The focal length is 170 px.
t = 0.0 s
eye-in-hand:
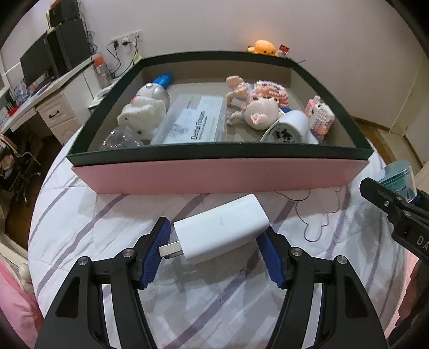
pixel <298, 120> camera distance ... 11.5 cm
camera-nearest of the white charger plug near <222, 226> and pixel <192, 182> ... the white charger plug near <222, 226>
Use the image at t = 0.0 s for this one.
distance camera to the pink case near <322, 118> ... 15.0 cm
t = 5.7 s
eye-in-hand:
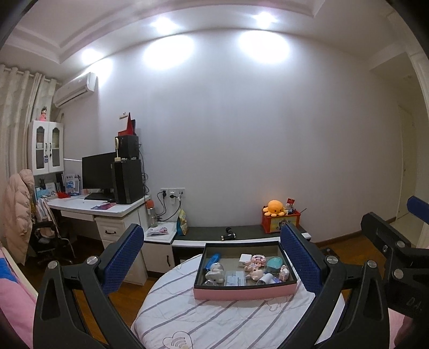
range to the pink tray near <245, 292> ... 34.6 cm
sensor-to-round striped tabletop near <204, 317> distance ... 29.6 cm
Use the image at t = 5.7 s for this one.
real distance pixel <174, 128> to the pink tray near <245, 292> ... 144.2 cm
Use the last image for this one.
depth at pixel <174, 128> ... 149.3 cm
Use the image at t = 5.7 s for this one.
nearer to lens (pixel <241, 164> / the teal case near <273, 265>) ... the teal case near <273, 265>
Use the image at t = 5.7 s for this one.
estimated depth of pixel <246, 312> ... 30.3 cm
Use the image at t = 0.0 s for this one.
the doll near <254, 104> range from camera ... 15.4 cm
